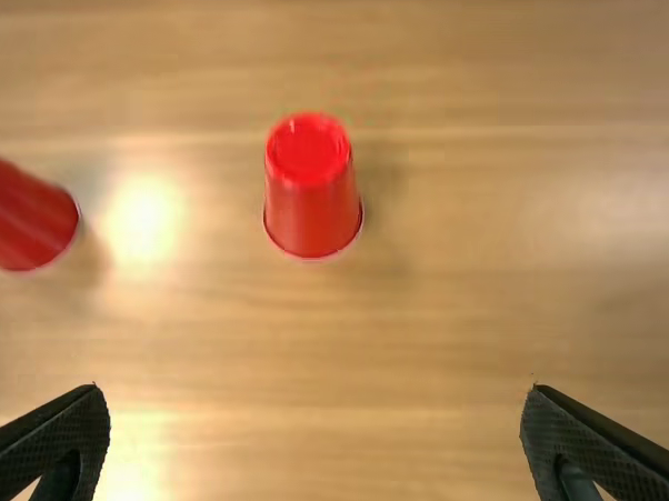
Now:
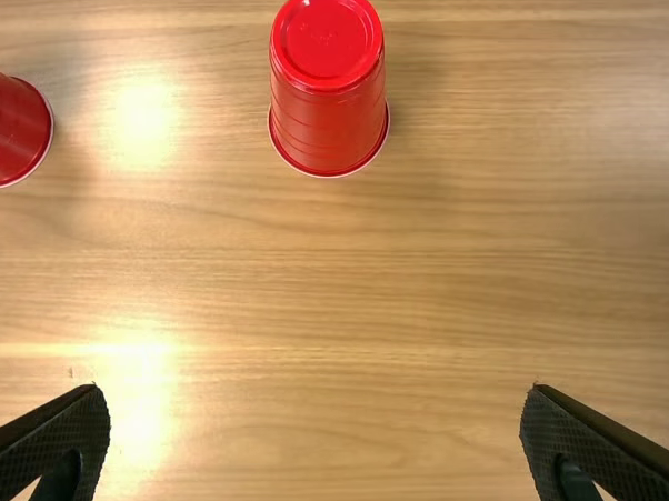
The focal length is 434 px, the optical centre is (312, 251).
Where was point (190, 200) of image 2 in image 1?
[193, 282]
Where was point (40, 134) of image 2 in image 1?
[67, 228]
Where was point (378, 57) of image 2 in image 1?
[346, 162]
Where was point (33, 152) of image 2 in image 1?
[60, 243]
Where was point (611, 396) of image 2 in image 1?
hidden
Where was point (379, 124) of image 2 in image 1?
[354, 217]
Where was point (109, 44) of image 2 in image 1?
[131, 158]
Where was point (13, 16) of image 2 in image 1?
[56, 137]
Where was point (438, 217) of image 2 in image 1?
[409, 292]
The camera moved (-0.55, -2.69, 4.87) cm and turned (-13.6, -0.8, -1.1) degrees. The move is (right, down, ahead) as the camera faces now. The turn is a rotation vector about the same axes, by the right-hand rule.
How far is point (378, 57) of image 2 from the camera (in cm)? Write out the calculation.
Same point in image 1: (346, 162)
Lens distortion: small
Corrected for the turn = (346, 162) rotated by (13.6, 0.8, 1.1) degrees = (358, 48)
Parallax in x = 358 - 378 = -20 px
Pixels from centre = 358 - 312 = 46 px
Depth = (focal length * move right - pixels from centre * move ahead) / parallax = (434 * (-0.55) - 46 * 4.87) / (-20) = (-238.7 - 224.02) / (-20) = -462.72 / (-20) = 23.1 cm
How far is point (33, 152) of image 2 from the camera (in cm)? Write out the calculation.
Same point in image 1: (60, 243)
Lens distortion: small
Corrected for the turn = (60, 243) rotated by (13.6, 0.8, 1.1) degrees = (61, 133)
Parallax in x = 61 - 33 = 28 px
Pixels from centre = 61 - 312 = -251 px
Depth = (focal length * move right - pixels from centre * move ahead) / parallax = (434 * (-0.55) - (-251) * 4.87) / 28 = (-238.7 - (-1222.37)) / 28 = 983.67 / 28 = 35.1 cm
